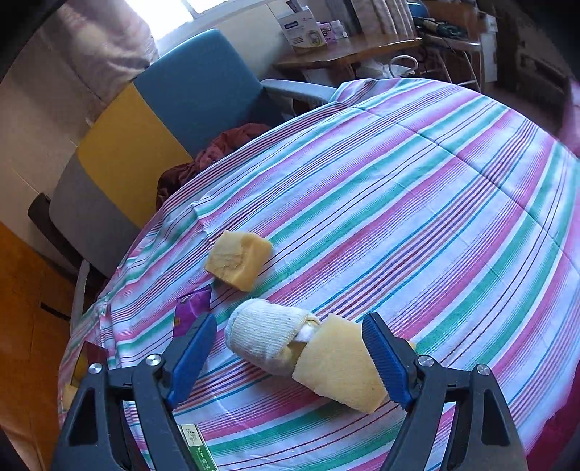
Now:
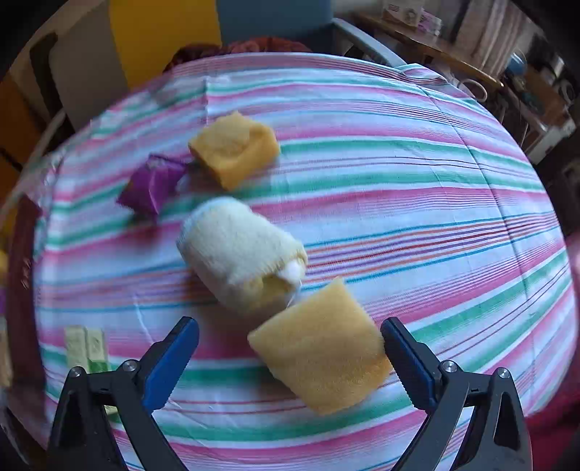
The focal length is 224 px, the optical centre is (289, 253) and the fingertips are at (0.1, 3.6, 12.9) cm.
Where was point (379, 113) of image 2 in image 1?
[332, 160]
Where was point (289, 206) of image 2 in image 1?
[295, 283]
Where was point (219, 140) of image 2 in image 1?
[223, 259]
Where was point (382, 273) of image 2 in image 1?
[385, 298]
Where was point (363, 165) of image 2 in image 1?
[337, 218]
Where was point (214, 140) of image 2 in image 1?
[220, 260]
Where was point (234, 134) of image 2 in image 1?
[231, 251]
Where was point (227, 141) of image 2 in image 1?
[228, 258]
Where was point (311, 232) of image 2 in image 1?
[318, 295]
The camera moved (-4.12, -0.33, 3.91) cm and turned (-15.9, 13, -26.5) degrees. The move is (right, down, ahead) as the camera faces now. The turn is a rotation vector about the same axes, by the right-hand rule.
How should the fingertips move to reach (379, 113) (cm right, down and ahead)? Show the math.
Same point in image 1: (332, 160)
Lens distortion: too large to triangulate
Estimated depth ≈ 21.5 cm
Right of the camera ≈ 10.9 cm
Down from the camera ≈ -16.9 cm
Offset = (right, down, depth) - fingertips = (10.9, -16.9, 21.5) - (0.1, 3.6, 12.9) = (10.8, -20.5, 8.6) cm
Would the fingertips close on that exact spot? no
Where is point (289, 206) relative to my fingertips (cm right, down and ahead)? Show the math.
Same point in image 1: (295, 283)
Lens distortion: small
With the camera's turn undone = (295, 283) rotated by (15.9, -13, 26.5) degrees = (245, 210)
Disparity in x = 245 - 289 = -44 px
Pixels from centre = 245 - 289 = -44 px
Depth = (focal length × move right - pixels from centre × move ahead) / disparity = (224 × (-4.12) - (-44) × 3.91) / (-44) = (-922.88 - (-172.04)) / (-44) = -750.84 / (-44) = 17.1 cm
Right of the camera = (x - centre x) × depth / focal length = (289 - 289) × 17.1 / 224 = 0.0 cm
Down from the camera = (y - centre y) × depth / focal length = (206 - 253) × 17.1 / 224 = -3.6 cm
Offset = (right, down, depth) - fingertips = (0.0, -3.6, 17.1) - (0.1, 3.6, 12.9) = (-0.1, -7.2, 4.2) cm
Would the fingertips close on that exact spot? no
